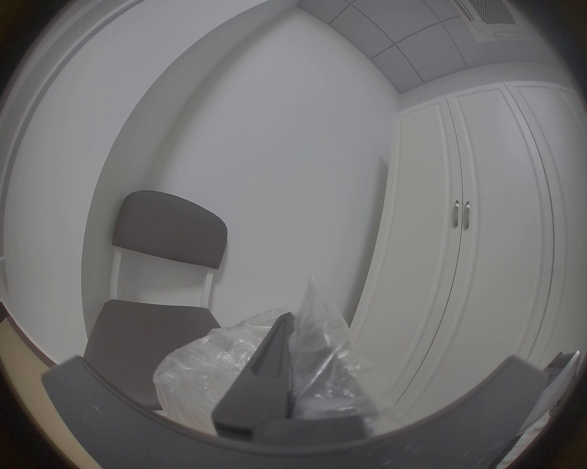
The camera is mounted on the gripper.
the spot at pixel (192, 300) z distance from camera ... 55.6 cm
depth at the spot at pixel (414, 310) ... 50.2 cm
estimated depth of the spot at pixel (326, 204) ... 84.6 cm
